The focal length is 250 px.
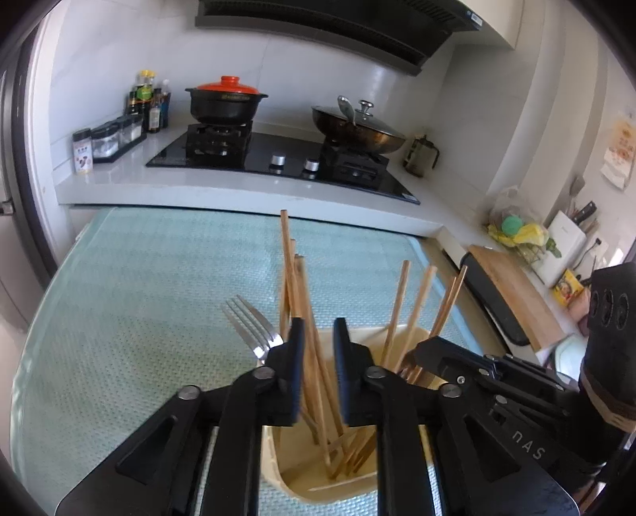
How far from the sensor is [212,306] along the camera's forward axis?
31.4cm

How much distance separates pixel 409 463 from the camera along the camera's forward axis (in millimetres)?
42

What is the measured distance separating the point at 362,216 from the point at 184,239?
37.9cm

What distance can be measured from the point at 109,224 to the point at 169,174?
170 millimetres

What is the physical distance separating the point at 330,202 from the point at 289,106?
605mm

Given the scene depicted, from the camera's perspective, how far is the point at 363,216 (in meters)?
0.548

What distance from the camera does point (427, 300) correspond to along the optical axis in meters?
0.443

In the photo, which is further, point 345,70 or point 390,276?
point 345,70

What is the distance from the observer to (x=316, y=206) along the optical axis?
510 millimetres

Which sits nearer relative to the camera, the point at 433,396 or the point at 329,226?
the point at 433,396

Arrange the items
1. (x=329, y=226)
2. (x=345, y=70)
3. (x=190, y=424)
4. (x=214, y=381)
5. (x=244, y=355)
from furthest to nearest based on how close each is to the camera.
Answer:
1. (x=345, y=70)
2. (x=329, y=226)
3. (x=244, y=355)
4. (x=214, y=381)
5. (x=190, y=424)

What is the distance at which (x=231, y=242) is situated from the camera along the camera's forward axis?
0.418 m

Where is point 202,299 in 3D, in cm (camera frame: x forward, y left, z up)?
(31.7, 16.0, -5.2)

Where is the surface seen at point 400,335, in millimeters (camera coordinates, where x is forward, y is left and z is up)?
(207, -77, -66)

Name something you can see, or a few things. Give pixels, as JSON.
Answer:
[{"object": "fork", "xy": [254, 330]}]

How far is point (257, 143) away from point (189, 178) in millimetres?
344

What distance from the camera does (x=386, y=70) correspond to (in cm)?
76.1

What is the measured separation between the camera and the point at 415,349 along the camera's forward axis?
0.139 metres
